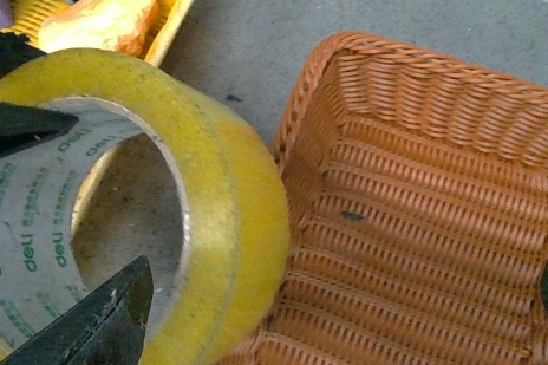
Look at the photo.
Tell me the end-effector-frame translation to the tape at pixel (x=0, y=269). A rough figure will do. Reply in plain English.
Answer:
The move is 11 centimeters to the left, 4 centimeters down and 4 centimeters forward.
